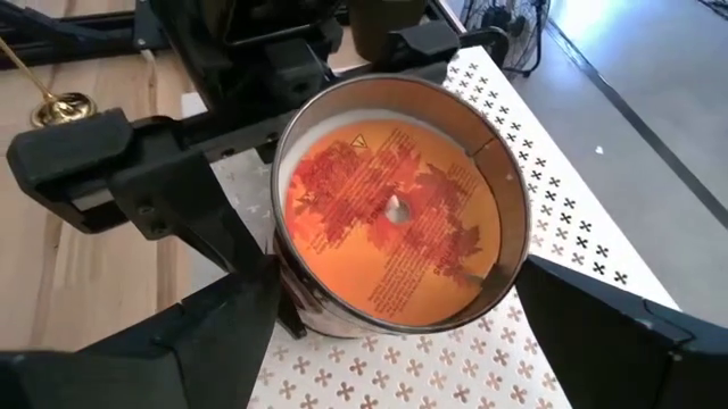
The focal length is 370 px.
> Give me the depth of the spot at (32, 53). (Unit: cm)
47.4
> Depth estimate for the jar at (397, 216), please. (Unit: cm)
11.7
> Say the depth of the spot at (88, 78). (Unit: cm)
47.4
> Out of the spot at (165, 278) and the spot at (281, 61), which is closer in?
spot at (281, 61)
